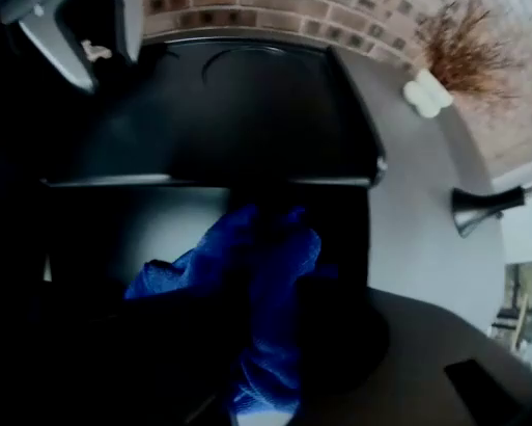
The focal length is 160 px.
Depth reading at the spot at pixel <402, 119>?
Looks like 242 millimetres.
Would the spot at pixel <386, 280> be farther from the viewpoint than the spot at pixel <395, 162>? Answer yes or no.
no
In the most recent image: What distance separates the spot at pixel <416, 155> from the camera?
Roughly 253 millimetres.
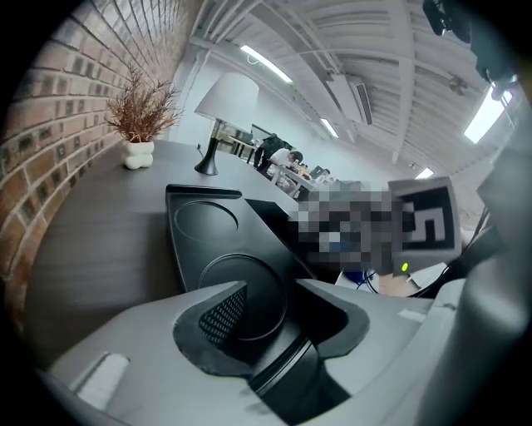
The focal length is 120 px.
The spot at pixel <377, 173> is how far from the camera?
Roughly 3318 millimetres.
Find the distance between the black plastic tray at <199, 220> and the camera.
Somewhere near 151 millimetres.
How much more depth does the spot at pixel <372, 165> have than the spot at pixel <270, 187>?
Depth difference is 2738 millimetres.
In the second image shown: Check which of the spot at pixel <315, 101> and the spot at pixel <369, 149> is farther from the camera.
I'd go with the spot at pixel <369, 149>.
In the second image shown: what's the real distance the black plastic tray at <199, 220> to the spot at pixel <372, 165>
5099 millimetres
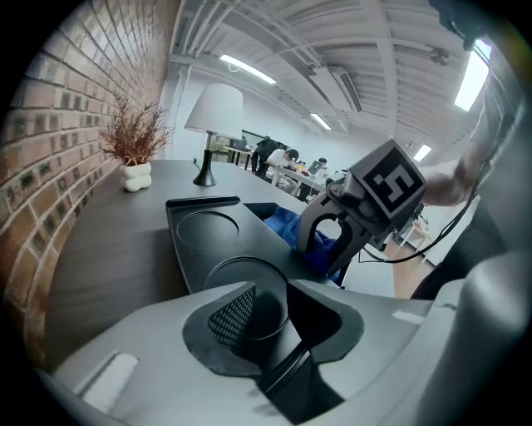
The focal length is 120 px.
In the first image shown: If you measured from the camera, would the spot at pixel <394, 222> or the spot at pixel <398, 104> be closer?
Looks like the spot at pixel <394, 222>.
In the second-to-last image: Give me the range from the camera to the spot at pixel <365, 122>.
Its depth is about 2211 millimetres.
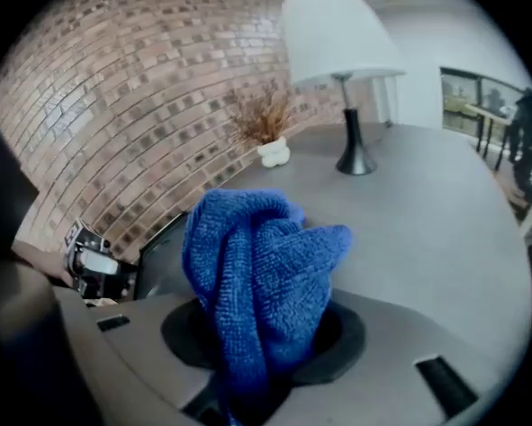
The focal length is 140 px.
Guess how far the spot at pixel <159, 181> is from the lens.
Roughly 464 millimetres.
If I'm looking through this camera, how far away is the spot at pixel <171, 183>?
That's 499 millimetres.
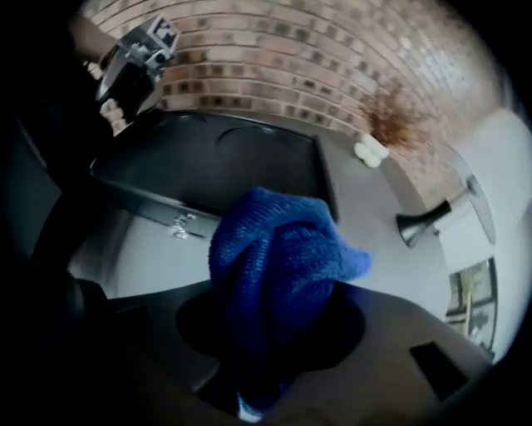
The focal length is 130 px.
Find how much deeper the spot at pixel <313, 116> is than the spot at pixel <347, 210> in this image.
It's 253 millimetres deeper.
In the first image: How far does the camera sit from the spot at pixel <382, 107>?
I'd say 258 millimetres.
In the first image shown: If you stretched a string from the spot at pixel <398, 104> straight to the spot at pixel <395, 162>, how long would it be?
Close to 159 millimetres.
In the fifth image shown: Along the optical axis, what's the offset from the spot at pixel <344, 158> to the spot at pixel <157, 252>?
Close to -192 millimetres.
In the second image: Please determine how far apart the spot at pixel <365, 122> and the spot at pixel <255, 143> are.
Roughly 2895 millimetres in a straight line.
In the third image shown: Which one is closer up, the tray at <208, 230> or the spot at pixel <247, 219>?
The tray at <208, 230> is in front.
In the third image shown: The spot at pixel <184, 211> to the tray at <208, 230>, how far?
Approximately 58 millimetres.
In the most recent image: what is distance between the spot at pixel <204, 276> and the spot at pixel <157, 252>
approx 66 millimetres
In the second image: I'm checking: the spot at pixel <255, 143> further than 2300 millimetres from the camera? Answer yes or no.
yes
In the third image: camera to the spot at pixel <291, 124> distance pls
About 3962 millimetres.
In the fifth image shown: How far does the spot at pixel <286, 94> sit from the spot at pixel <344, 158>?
approx 352 millimetres
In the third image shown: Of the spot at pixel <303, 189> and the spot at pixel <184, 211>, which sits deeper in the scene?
The spot at pixel <303, 189> is further.
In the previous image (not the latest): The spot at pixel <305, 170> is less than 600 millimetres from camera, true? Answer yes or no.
yes
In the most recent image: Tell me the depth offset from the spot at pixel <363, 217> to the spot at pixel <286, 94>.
The spot at pixel <286, 94> is 176 millimetres farther back.
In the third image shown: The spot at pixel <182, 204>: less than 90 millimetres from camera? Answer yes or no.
no
